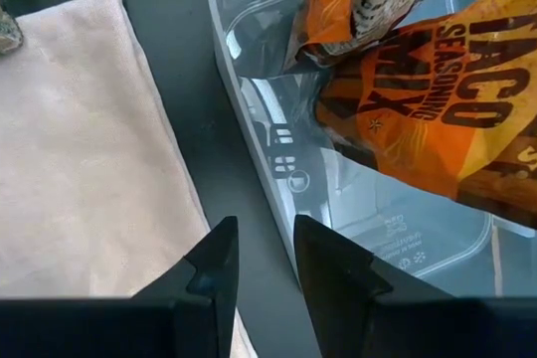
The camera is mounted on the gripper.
(1) Suppose you stand behind the camera facing the same way. Which shoulder, left or right, is the orange taco packet at (434, 107) farther from?
Solution: Left.
(2) For a person standing where the camera is and facing the same way, which hand, right or left, is nearer to the orange taco packet at (434, 107)?
Solution: Right.
